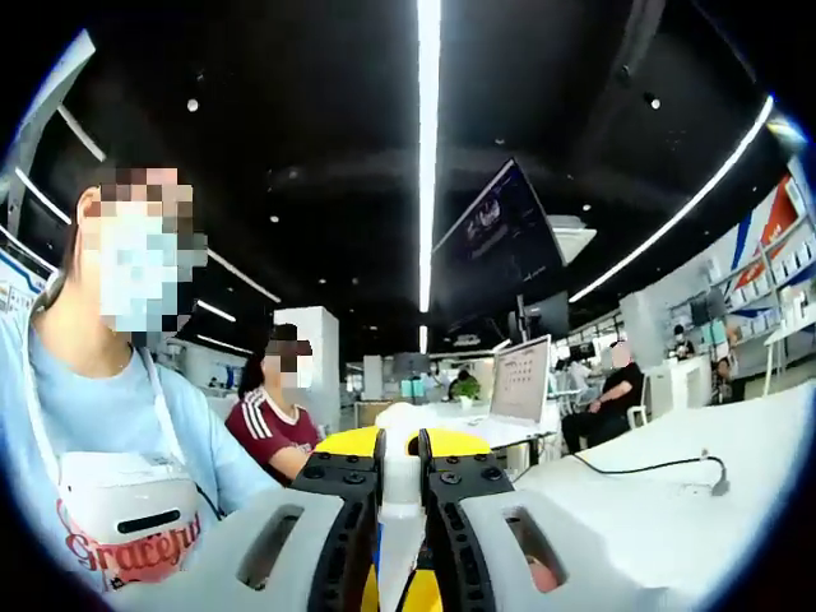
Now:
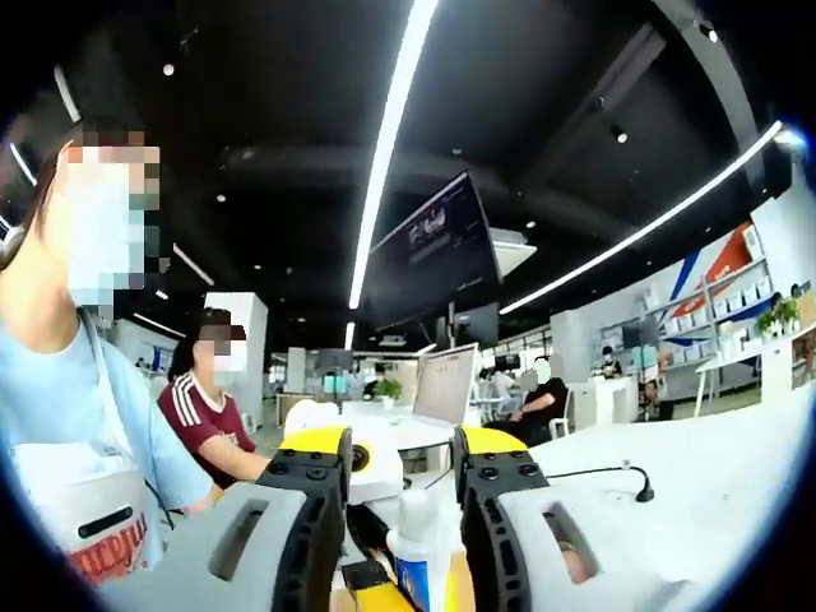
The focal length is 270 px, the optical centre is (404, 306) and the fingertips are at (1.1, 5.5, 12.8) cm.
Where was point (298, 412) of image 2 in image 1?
[384, 419]
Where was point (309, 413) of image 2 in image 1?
[391, 419]
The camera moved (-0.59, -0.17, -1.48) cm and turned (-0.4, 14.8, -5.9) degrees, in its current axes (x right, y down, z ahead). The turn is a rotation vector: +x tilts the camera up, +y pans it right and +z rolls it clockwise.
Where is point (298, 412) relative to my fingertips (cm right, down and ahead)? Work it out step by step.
In image 1: (384, 419)
Lens distortion: too large to triangulate
Depth: about 18.3 cm
Right of the camera: about -8.0 cm
Down from the camera: about 8.0 cm
From the fingertips = (right, down, depth) - fingertips = (-8.0, 8.0, 18.3) - (1.1, 5.5, 12.8) = (-9.1, 2.5, 5.5) cm
Between the fingers? no
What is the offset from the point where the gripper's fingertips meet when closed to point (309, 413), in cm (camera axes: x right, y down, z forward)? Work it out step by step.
In image 1: (391, 419)
Lens distortion: too large to triangulate
Depth: about 18.3 cm
Right of the camera: about -7.2 cm
Down from the camera: about 8.1 cm
From the fingertips = (right, down, depth) - fingertips = (-7.2, 8.1, 18.3) - (1.1, 5.5, 12.8) = (-8.3, 2.6, 5.5) cm
Between the fingers? no
